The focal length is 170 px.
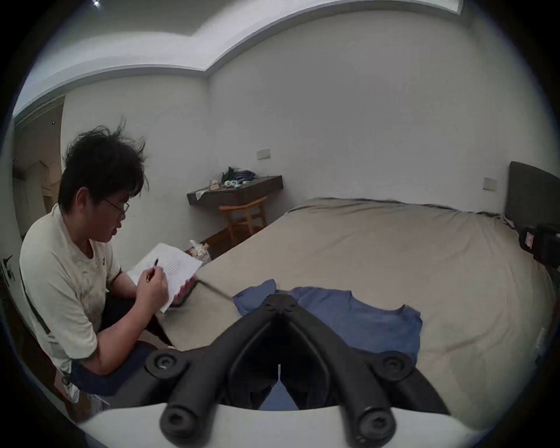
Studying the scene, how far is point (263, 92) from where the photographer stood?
1329 mm

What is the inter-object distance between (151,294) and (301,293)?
0.45 metres

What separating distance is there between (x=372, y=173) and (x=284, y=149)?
850 mm

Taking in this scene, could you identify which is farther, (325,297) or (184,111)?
(184,111)

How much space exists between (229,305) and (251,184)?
1.05 metres

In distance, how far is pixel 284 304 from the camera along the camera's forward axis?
0.316ft

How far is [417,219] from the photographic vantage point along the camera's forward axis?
816mm

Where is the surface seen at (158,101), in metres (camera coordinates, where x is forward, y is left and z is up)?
(1.189, 1.389, 1.409)

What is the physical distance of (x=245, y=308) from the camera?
0.45 metres

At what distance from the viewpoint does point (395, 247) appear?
0.62 metres

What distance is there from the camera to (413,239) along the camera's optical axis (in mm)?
641

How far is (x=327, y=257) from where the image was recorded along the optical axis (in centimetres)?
66.6

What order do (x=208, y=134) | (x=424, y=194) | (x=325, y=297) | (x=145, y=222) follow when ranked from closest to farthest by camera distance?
(x=325, y=297)
(x=424, y=194)
(x=145, y=222)
(x=208, y=134)

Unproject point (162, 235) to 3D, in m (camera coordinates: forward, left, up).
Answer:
(1.563, 1.320, -0.121)

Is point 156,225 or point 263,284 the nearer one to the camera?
point 263,284

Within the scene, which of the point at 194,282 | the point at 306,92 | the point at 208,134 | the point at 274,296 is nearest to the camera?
the point at 274,296

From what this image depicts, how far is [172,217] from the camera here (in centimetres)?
163.5

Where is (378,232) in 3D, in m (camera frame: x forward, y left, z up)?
(0.769, -0.512, -0.042)

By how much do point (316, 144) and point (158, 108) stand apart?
5.919 feet

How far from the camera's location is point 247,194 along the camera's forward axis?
128.9 centimetres

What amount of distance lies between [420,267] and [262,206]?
139.2 cm

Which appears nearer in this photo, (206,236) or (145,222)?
(145,222)

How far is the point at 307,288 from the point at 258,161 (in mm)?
1539
